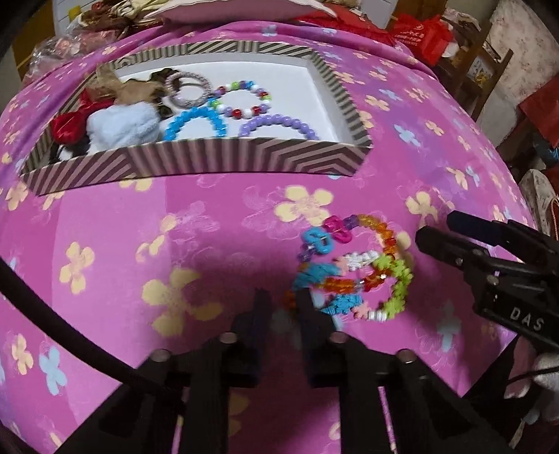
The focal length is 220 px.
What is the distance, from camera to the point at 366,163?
0.646ft

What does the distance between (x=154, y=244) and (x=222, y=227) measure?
4.8 centimetres

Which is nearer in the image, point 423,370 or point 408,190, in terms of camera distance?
point 423,370

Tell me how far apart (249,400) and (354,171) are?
7.22 inches

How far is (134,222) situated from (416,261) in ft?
0.719

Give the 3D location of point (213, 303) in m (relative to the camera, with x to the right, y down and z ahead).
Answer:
(-0.039, 0.045, 0.123)

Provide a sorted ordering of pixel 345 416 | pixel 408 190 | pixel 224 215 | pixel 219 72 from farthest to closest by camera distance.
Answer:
pixel 219 72 > pixel 408 190 > pixel 224 215 > pixel 345 416

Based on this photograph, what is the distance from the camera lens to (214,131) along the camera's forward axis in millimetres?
181

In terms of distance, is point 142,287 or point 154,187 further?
point 154,187

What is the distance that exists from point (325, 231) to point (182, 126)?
0.158m

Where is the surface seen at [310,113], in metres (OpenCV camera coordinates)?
(0.033, -0.122, 0.216)

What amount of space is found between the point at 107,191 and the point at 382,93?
0.390 m

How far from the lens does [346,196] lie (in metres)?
0.173

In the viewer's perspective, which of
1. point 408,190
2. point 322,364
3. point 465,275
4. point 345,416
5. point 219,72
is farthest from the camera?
point 219,72

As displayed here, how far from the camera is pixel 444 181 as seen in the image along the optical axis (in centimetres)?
21.4

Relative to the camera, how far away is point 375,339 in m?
0.125

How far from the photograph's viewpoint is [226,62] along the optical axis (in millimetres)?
251

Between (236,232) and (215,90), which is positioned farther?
(215,90)

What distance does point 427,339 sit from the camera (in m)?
0.128

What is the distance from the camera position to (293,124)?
194 mm

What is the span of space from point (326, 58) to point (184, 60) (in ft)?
0.821

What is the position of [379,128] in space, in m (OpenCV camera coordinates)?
(0.120, -0.121, 0.233)

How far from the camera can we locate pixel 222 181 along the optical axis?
16.1 centimetres
